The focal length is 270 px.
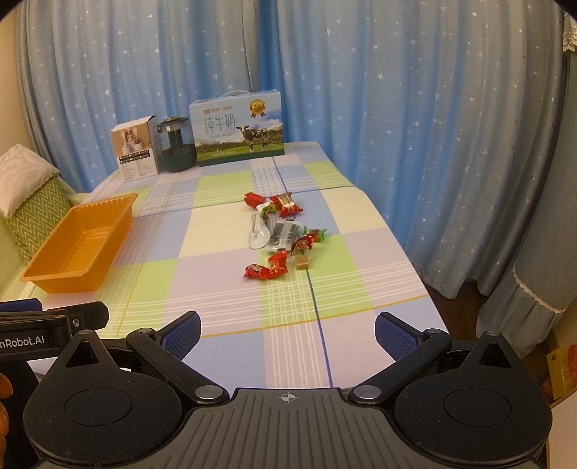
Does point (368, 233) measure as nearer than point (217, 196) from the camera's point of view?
Yes

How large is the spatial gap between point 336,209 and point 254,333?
0.324 metres

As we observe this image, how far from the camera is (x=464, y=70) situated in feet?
2.198

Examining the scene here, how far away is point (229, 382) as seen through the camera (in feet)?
0.918

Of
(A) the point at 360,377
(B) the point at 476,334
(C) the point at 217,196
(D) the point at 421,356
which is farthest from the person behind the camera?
(B) the point at 476,334

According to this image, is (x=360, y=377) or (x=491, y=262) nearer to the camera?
(x=360, y=377)

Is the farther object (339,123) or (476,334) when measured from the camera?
(476,334)

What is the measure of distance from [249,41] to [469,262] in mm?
1296

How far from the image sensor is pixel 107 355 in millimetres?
63

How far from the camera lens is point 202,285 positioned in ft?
1.328

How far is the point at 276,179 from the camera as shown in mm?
674

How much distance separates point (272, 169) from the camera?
2.383ft

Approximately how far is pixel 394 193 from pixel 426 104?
396 millimetres

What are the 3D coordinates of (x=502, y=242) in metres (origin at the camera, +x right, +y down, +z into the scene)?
(1.074, -0.038, 1.031)

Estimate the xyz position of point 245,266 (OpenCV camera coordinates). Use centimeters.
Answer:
(-6.7, 2.7, 43.3)

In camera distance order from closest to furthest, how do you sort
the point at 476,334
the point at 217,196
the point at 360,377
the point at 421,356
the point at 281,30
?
the point at 421,356 → the point at 360,377 → the point at 217,196 → the point at 281,30 → the point at 476,334

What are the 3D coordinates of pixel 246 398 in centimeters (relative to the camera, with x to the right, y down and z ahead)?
(-0.9, 3.4, 5.5)

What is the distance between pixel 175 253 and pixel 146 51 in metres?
0.960

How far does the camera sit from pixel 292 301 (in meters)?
0.371

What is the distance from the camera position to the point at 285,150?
85.4 cm

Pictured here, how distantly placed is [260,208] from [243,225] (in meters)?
0.047

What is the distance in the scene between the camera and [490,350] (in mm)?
67

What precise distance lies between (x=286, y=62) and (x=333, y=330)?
858mm
